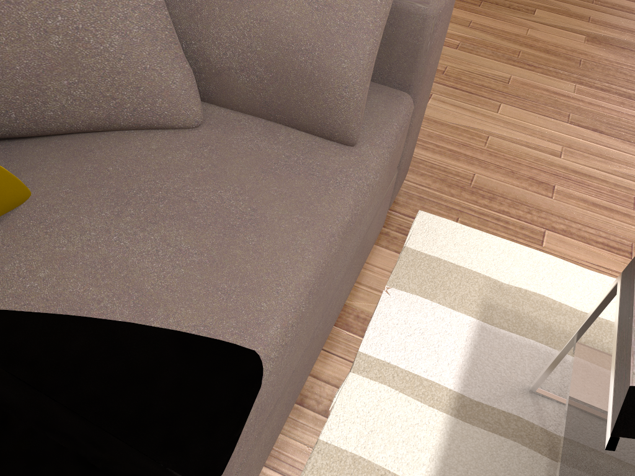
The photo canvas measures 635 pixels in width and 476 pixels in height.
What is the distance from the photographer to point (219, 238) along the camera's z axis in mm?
989

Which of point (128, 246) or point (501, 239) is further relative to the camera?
point (501, 239)

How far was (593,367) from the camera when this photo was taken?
1221 mm

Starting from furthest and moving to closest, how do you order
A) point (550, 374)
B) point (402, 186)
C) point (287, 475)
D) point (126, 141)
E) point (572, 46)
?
point (572, 46)
point (402, 186)
point (550, 374)
point (287, 475)
point (126, 141)

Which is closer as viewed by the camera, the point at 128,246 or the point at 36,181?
the point at 128,246

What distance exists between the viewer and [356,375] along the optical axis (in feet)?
4.77

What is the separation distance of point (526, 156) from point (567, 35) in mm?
1125

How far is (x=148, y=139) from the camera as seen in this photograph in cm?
113

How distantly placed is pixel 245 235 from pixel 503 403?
87 cm

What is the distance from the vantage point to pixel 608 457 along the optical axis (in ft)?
3.56

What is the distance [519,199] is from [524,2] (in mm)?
1669

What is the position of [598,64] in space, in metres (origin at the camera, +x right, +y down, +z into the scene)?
(1.37, -0.85, 2.68)

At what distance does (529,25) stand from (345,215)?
235 cm

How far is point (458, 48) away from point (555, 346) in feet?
5.43

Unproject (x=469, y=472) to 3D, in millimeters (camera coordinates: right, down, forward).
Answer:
(362, 558, 1307)

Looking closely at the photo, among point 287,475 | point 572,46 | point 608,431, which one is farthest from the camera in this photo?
point 572,46

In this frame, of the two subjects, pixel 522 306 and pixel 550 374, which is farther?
pixel 522 306

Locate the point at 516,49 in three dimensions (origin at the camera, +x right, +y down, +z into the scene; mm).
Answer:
(979, -930, 2709)

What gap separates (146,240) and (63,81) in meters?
0.34

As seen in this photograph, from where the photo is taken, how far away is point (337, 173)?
115cm

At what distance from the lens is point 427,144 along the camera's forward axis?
2.14 meters

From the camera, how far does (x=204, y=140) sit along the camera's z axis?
114 cm

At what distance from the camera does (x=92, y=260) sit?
93cm
